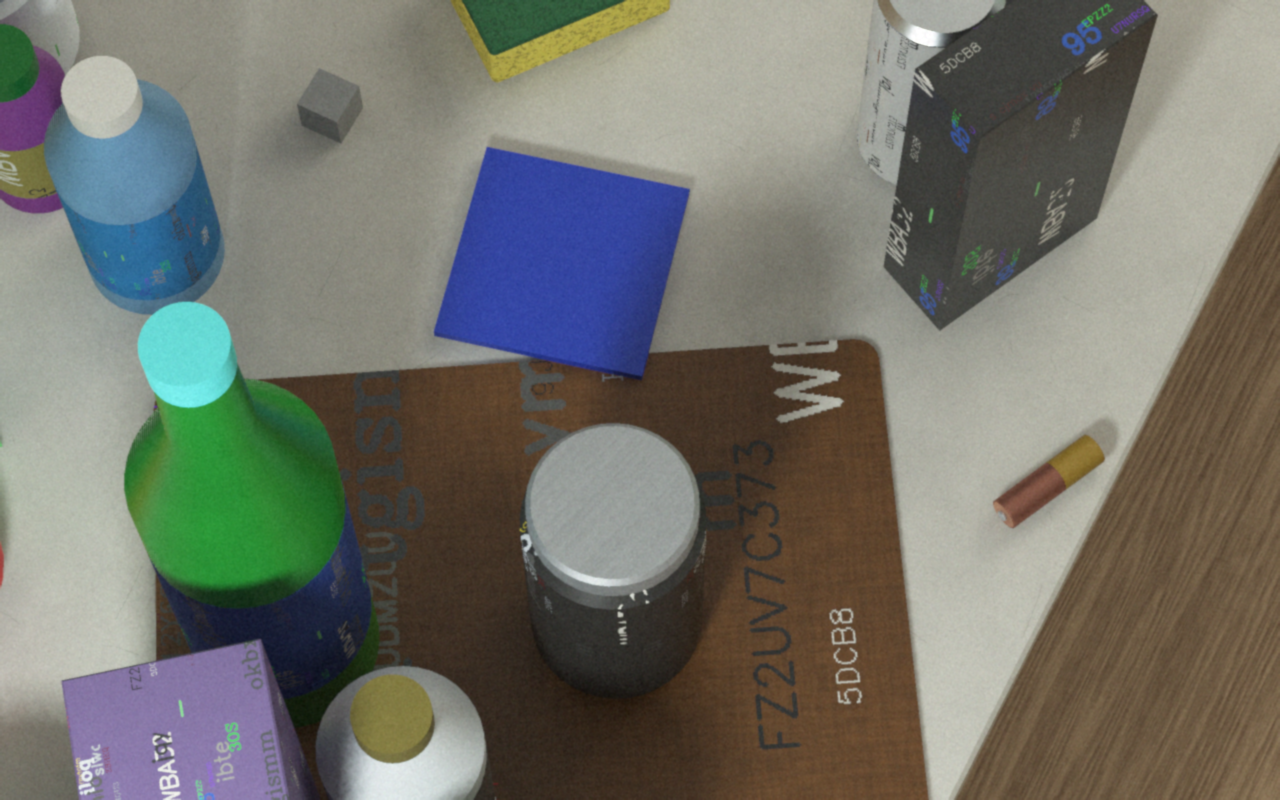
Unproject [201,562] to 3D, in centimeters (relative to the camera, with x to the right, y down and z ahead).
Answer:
(-15.4, 5.7, 106.9)

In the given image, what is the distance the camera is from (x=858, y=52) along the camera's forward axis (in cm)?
136.8

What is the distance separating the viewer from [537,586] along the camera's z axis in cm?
116.0

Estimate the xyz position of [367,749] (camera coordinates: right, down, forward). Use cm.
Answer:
(-9.9, 12.7, 110.1)

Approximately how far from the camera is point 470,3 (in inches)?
52.88

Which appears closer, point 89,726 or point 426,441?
point 89,726

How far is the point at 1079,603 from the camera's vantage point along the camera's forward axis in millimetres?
1926

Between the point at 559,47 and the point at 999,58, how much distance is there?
0.860ft

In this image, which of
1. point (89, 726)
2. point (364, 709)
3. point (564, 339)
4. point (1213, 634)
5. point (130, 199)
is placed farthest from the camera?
point (1213, 634)

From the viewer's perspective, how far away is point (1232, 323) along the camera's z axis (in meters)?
2.002

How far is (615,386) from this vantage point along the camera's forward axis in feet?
4.272

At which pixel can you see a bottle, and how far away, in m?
(247,514), 1.054 m

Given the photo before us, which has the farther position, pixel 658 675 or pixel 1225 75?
pixel 1225 75

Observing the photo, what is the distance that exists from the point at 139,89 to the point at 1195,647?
94.0cm

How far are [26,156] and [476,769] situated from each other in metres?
0.349

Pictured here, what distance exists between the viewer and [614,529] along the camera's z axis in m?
1.130

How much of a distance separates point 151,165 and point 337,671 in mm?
216

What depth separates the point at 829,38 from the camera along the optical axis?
53.99 inches
